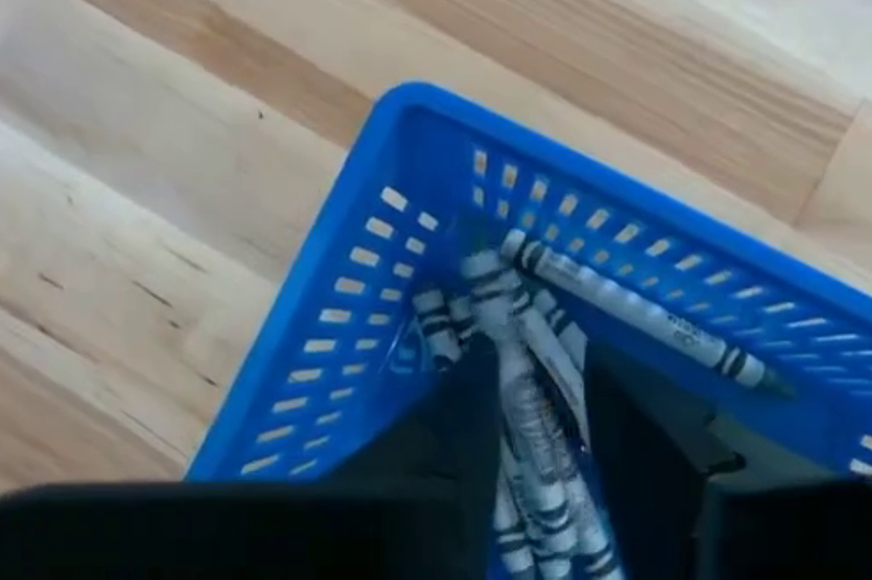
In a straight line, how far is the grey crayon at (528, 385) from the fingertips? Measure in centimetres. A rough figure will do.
4 cm in a straight line.
